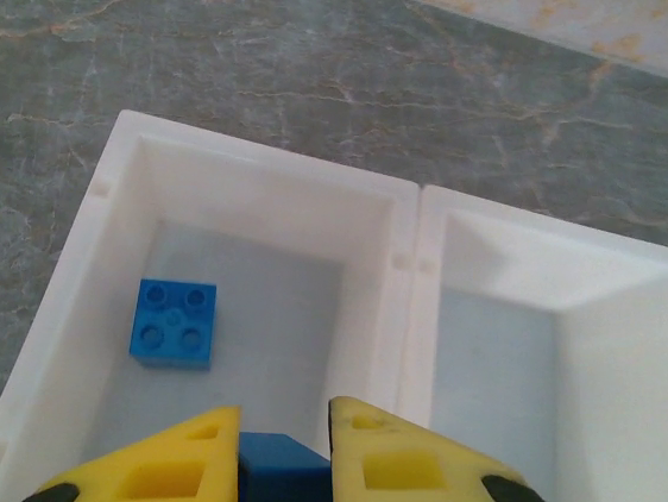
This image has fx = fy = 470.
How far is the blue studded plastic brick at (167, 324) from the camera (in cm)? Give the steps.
True size ≈ 3.1 cm
Edges: (134, 321), (212, 328)
Apparent size = √((212 − 134)² + (328 − 321)²) = 78 px
Distance = focal length × true size ÷ apparent size = 470 × 3.1 ÷ 78 = 18.7 cm
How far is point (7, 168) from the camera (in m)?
0.25
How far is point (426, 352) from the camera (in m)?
0.16
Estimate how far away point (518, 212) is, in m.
0.18
